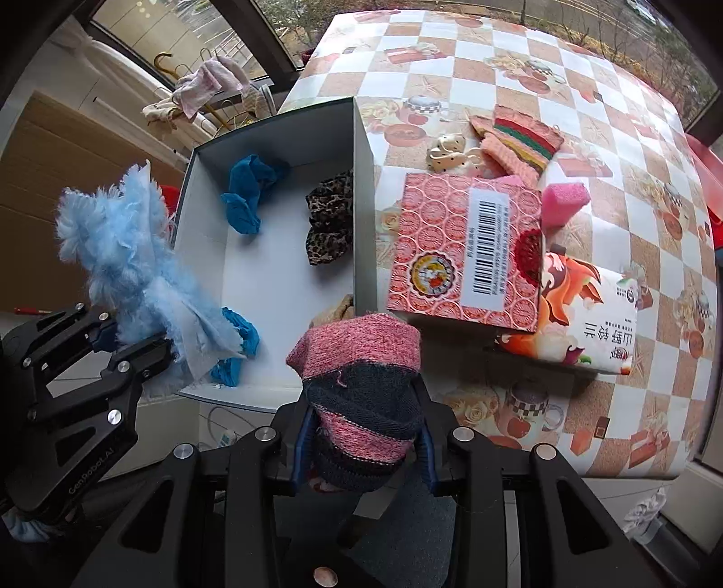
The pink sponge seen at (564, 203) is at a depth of 0.189 m.
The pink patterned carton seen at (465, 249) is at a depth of 0.126 m.
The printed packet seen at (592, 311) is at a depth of 0.177 m.
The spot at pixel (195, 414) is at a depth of 0.964 m.
